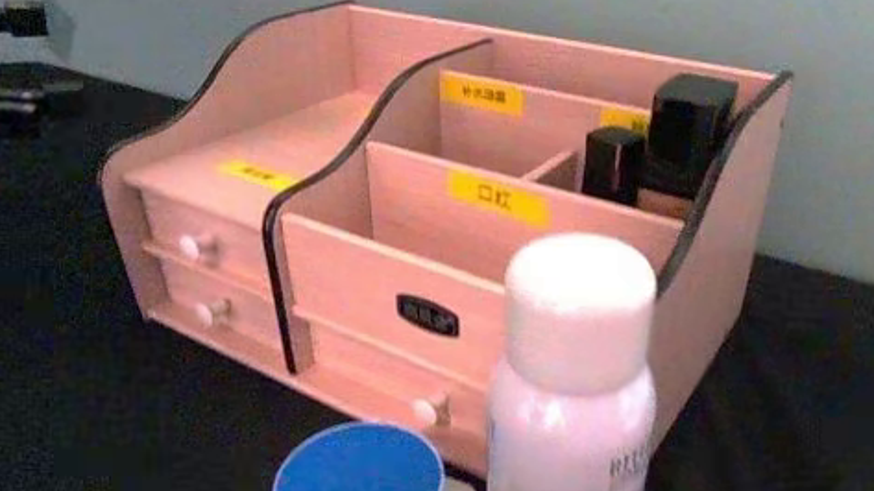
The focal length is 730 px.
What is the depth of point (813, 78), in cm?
42.5
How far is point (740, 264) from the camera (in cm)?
36.5
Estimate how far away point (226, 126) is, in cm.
40.2
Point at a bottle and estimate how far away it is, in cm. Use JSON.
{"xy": [573, 383], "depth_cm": 16.7}
